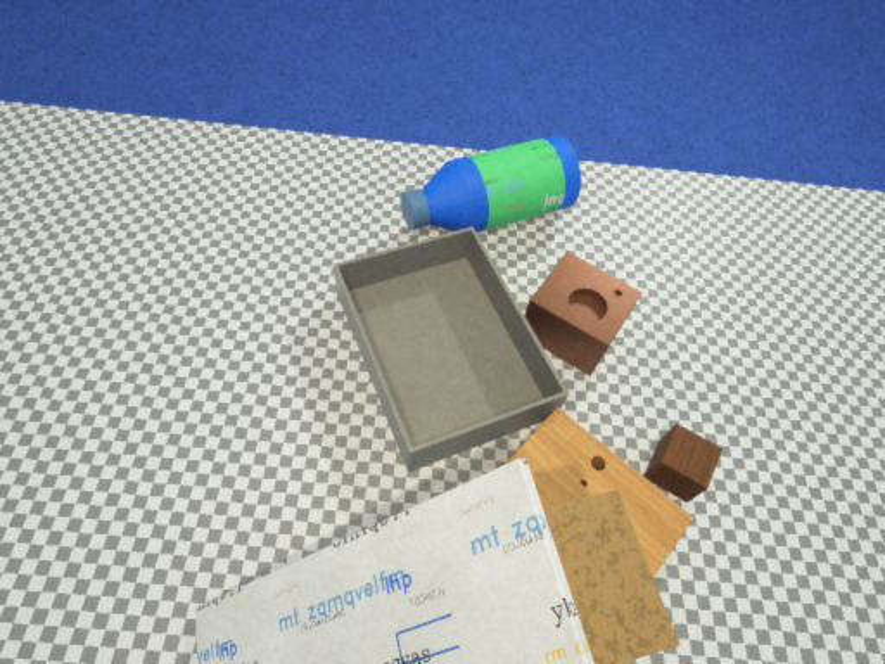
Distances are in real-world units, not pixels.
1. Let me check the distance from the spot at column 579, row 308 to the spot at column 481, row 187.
about 117 mm
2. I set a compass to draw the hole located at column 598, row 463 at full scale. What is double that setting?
about 10 mm
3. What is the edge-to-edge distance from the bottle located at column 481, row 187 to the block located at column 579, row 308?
about 55 mm
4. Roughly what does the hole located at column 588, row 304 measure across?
about 28 mm
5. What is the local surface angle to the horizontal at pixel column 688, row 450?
about 0°
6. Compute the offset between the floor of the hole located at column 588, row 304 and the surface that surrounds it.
about 7 mm
